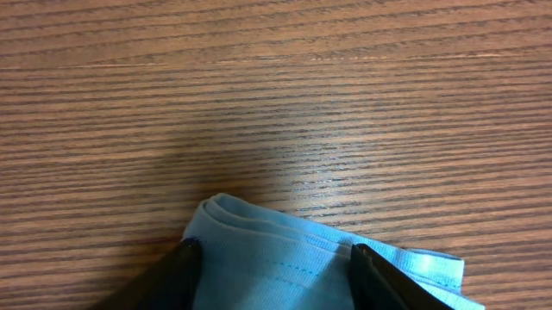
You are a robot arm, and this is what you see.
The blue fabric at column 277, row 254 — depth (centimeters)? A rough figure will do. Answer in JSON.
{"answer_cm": 9}
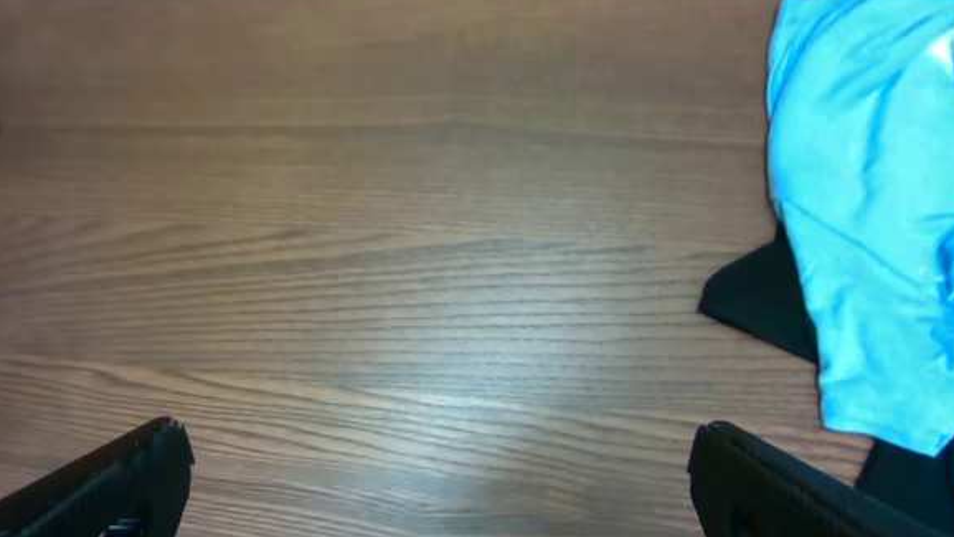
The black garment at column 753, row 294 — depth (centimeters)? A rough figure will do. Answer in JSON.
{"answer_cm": 37}
